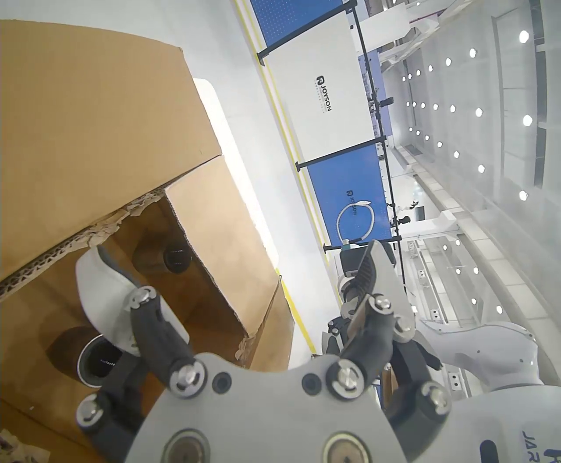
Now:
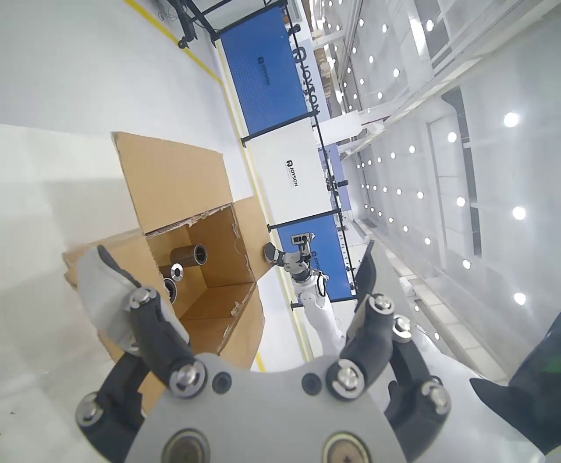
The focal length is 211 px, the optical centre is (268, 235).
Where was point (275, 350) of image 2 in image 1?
[307, 293]
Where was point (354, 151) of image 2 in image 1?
[399, 59]
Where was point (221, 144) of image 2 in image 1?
[231, 64]
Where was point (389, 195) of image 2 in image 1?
[440, 113]
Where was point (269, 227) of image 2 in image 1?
[298, 165]
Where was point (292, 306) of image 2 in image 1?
[325, 249]
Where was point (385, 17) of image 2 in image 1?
out of view
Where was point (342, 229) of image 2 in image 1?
[384, 157]
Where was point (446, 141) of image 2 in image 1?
[516, 42]
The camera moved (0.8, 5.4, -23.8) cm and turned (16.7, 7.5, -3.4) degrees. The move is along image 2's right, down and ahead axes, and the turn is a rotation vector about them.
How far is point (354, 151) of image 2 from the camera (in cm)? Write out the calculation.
In image 1: (399, 59)
Lens distortion: too large to triangulate
Depth ≈ 697.6 cm
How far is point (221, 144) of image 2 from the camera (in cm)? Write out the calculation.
In image 1: (231, 64)
Lens distortion: too large to triangulate
Depth ≈ 240.9 cm
